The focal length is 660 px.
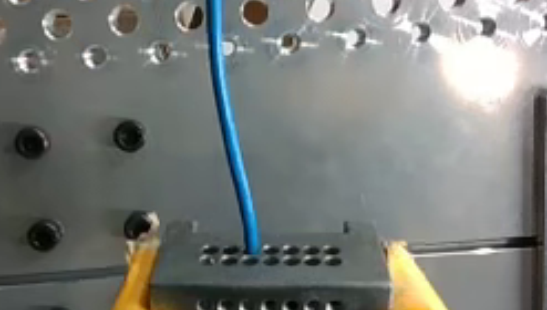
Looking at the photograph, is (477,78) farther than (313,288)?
Yes

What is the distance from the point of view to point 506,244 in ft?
0.73

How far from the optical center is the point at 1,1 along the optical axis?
0.657 feet

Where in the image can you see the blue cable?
[224, 91]

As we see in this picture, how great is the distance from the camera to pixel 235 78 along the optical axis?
20.8cm

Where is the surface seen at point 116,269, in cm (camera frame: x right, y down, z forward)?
(-5.2, 3.8, 21.7)

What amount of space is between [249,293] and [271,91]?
109 millimetres

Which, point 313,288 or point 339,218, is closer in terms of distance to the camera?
point 313,288

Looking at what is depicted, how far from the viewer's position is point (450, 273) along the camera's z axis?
0.22 metres

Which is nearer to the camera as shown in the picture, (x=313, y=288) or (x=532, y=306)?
(x=313, y=288)

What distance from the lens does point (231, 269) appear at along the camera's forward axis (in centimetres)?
11.4

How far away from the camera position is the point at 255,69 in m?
0.21

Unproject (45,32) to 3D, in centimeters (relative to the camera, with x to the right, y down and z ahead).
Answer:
(-6.9, -3.7, 20.3)

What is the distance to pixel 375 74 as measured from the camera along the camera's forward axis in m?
0.21

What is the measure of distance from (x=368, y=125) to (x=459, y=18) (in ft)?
0.14

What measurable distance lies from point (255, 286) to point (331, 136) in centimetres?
10.9

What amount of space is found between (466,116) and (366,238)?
10.4cm

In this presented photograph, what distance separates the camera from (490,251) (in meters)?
0.22
